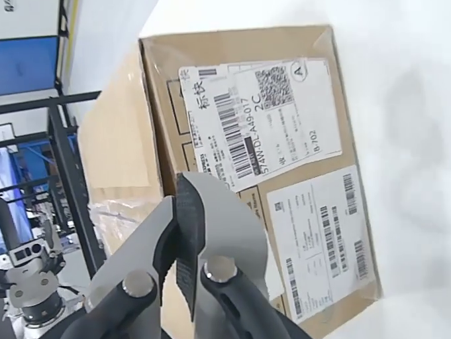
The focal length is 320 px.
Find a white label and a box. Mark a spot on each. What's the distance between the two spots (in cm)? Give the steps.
White label: pixel (318, 215), depth ≈ 23.9 cm
Box: pixel (250, 108), depth ≈ 21.5 cm
Gap in the image plane ≈ 9.3 cm
Depth gap = 23.9 − 21.5 = 2.4 cm
Distance = √(gap in the image plane² + depth gap²) = √(9.3² + 2.4²) = 9.6 cm
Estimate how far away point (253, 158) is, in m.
0.216
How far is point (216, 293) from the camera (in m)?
0.077
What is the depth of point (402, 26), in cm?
20.5
